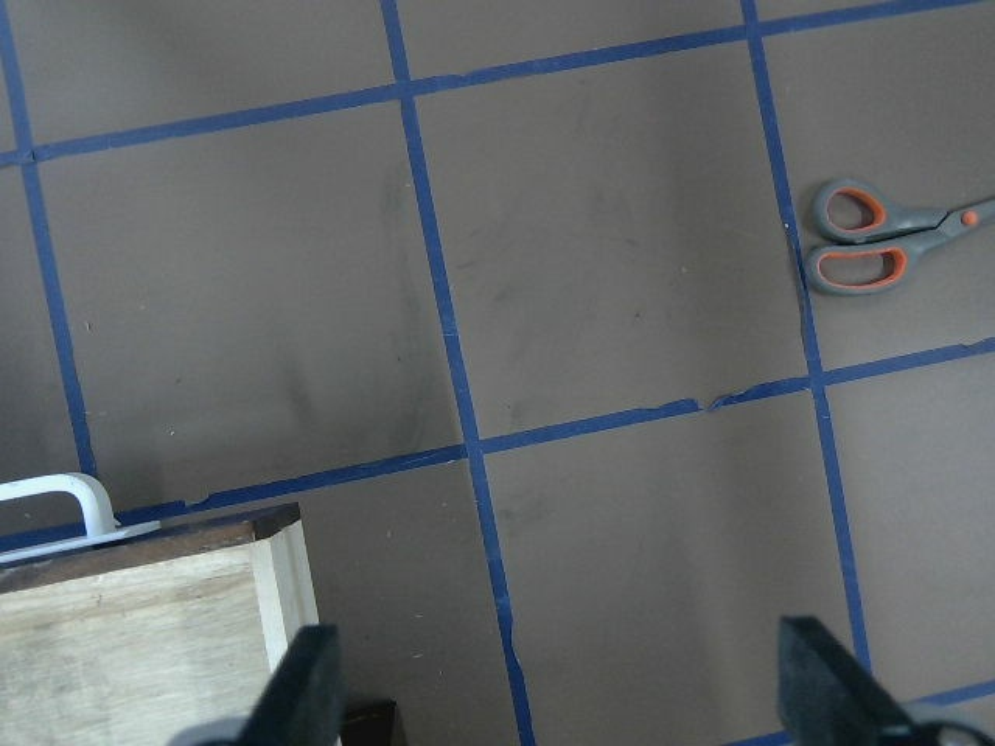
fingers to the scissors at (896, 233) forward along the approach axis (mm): 349
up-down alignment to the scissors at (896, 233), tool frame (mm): 120 up
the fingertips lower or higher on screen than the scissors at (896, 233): lower
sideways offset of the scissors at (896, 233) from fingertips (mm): 255 right
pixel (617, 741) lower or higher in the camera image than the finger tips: lower
